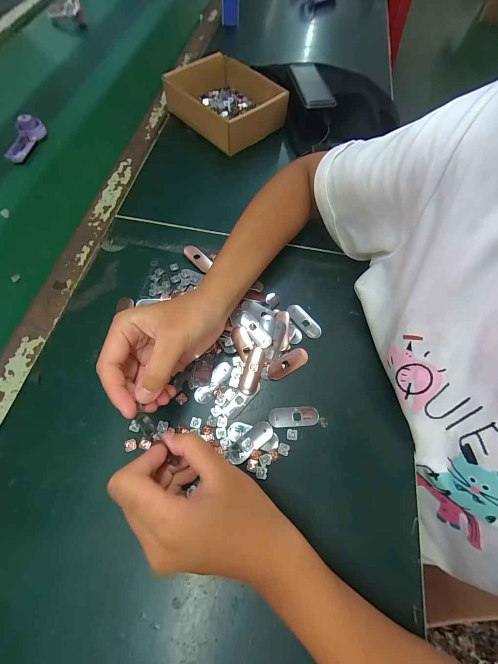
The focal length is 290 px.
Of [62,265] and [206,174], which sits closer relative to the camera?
[62,265]

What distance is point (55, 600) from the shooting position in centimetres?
22.5

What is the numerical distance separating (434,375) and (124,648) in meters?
0.319

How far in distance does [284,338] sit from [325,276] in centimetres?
10.9

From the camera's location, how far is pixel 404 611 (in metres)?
0.228

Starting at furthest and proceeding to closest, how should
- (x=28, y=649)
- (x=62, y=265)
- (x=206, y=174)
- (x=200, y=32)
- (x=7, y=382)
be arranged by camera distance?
(x=200, y=32), (x=206, y=174), (x=62, y=265), (x=7, y=382), (x=28, y=649)

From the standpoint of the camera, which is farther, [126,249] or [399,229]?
[126,249]

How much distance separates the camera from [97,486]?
10.14 inches

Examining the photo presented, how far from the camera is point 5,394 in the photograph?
0.959ft

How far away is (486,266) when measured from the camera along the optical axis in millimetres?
199

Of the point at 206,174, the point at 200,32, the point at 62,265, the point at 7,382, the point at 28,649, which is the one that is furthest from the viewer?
the point at 200,32

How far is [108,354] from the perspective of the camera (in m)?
0.218

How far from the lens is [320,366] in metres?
0.311

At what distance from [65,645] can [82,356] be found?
0.232m

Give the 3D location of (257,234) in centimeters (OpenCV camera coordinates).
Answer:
(0.8, -10.1, 29.6)

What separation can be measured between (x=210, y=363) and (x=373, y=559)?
0.746 feet

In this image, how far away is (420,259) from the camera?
0.811 ft

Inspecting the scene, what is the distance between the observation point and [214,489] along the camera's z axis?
186 mm

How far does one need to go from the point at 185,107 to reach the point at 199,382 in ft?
1.463

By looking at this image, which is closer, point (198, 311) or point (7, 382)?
point (198, 311)

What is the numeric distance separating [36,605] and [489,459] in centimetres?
36.7

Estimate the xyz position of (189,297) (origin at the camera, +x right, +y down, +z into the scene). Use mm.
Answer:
(-53, -31, 253)

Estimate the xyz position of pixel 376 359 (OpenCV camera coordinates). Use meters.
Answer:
(0.136, 0.030, 0.306)
